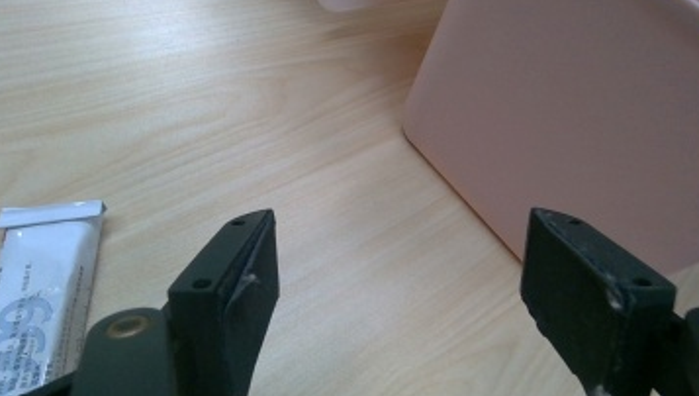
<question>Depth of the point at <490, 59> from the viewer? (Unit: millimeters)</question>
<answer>Approximately 174mm.</answer>
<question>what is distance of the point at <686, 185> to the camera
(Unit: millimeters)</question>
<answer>Close to 134mm.</answer>
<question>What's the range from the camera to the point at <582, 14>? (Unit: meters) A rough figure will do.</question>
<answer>Roughly 0.14m.</answer>
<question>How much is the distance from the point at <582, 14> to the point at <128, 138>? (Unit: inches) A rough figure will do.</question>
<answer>Around 7in.</answer>
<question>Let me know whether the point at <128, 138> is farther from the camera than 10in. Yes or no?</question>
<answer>no</answer>
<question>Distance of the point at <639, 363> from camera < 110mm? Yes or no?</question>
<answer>yes</answer>
